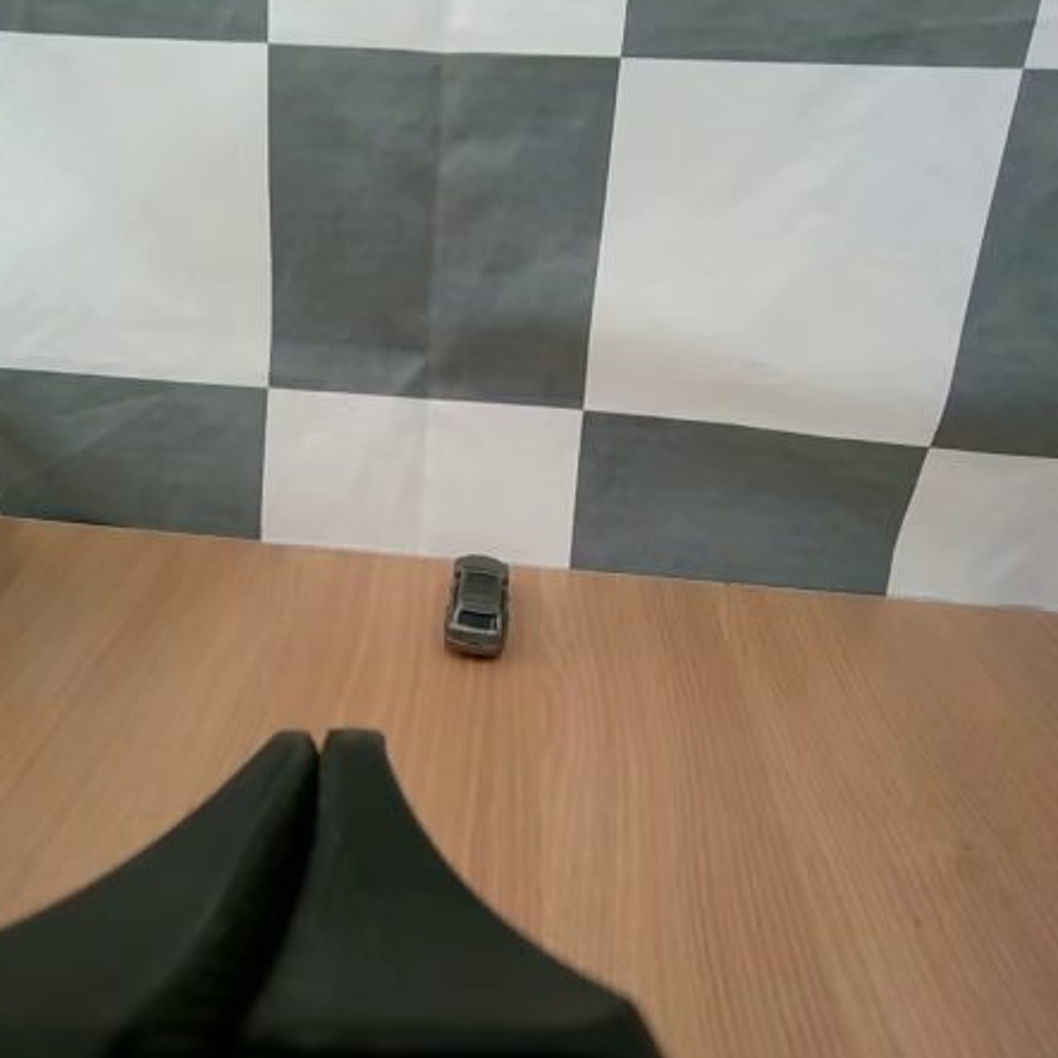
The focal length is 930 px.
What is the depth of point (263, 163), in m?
0.432
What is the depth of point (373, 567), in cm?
45.9
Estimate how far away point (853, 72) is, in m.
0.378
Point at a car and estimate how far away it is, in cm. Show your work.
Position in the image: (481, 579)
Edge pixels: (447, 605), (507, 605)
Size in pixels = 507 - 447 = 60 px
True size: about 2.5 cm
Depth = focal length * true size / size in pixels = 930 * 2.5 / 60 = 38.8 cm
